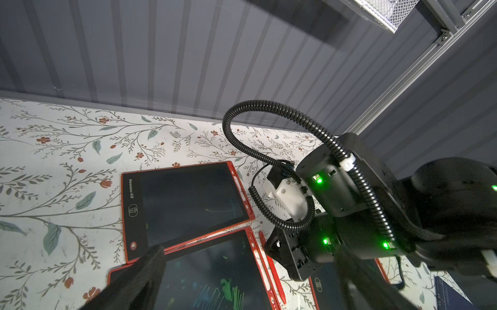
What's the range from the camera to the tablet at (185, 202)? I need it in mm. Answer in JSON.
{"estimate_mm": 323}
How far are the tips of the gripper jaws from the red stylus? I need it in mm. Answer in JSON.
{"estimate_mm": 268}
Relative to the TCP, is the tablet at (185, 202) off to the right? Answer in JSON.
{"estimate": false}
